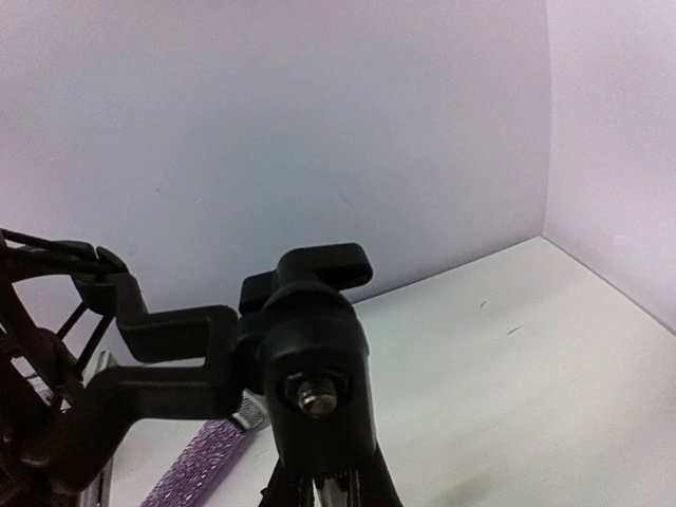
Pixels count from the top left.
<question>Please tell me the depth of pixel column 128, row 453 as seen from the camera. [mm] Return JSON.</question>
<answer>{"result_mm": 339}</answer>
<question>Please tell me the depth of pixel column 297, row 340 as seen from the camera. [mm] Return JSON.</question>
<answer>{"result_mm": 67}</answer>
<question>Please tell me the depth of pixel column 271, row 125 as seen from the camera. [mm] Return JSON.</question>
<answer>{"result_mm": 380}</answer>
